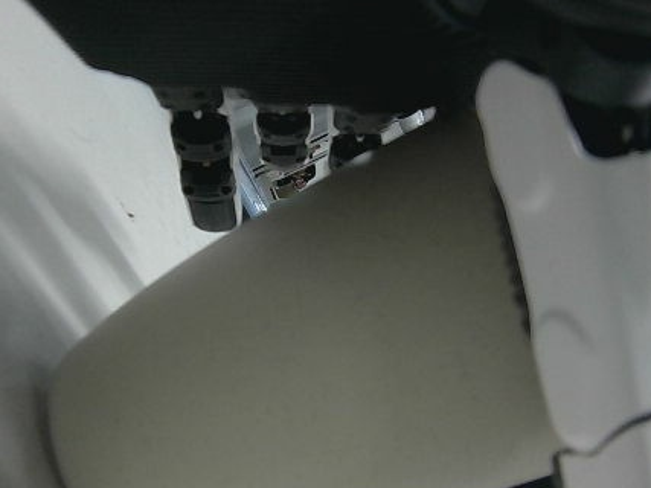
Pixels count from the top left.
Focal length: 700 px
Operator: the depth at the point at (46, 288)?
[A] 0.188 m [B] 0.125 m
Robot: A
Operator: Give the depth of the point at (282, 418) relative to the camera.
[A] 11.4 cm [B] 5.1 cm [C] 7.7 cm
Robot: A
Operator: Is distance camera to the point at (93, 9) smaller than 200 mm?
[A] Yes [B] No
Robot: A
